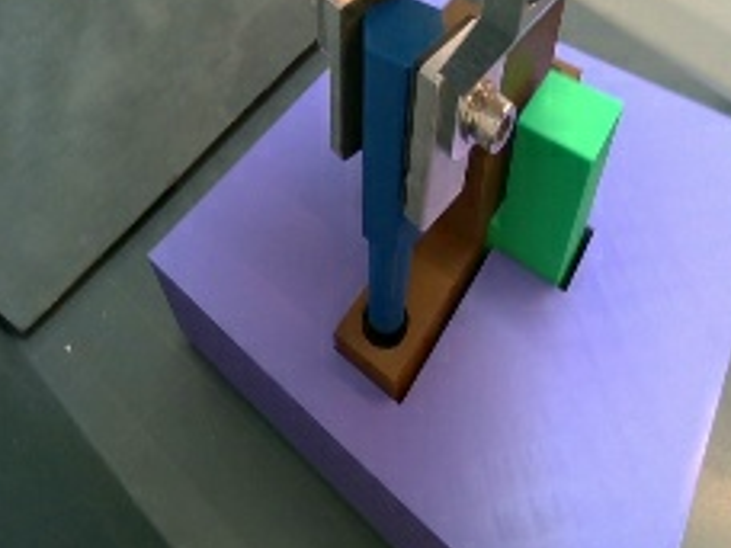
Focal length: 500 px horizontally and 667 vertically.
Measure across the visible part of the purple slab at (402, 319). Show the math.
Actual size ≈ 24.3 cm
Opposite edges: (156, 254), (717, 403)
Size in pixels = √((717 - 156)² + (403 - 254)²) = 580 px
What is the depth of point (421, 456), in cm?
18.6
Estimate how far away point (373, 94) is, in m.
0.13
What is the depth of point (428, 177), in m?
0.13
